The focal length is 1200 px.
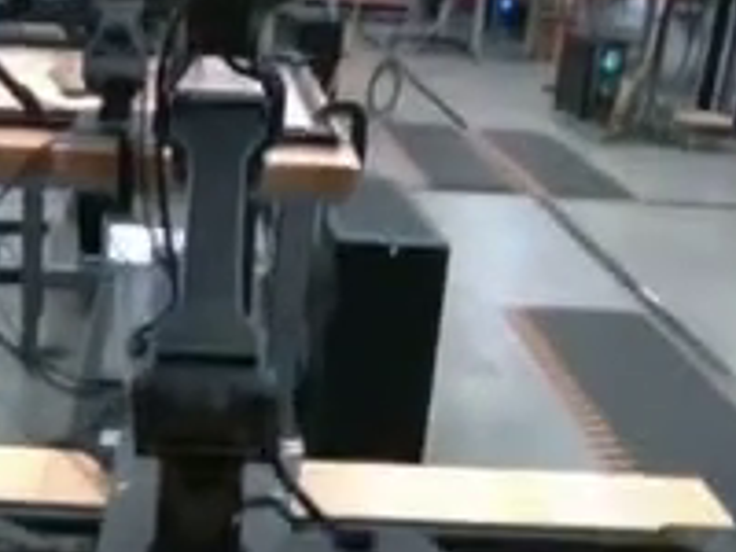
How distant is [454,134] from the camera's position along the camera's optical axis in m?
6.29

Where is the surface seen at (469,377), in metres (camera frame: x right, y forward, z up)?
(0.288, 3.494, -0.304)

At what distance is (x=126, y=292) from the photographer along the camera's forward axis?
3.47 m

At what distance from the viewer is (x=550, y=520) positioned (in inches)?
33.74

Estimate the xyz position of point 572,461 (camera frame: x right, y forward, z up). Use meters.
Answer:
(0.513, 3.030, -0.479)

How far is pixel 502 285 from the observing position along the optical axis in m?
4.41

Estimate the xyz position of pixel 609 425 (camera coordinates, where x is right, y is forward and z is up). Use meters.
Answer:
(0.651, 3.274, -0.415)

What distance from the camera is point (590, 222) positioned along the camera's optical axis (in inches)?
209.20

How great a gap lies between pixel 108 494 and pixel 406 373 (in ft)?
6.14

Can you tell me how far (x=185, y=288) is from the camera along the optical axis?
0.69m

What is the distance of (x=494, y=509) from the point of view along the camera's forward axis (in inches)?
34.55

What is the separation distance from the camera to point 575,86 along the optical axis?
6.60 metres

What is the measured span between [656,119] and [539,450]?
3889mm

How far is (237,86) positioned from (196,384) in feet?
0.57

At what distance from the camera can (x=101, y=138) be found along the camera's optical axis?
1986 mm
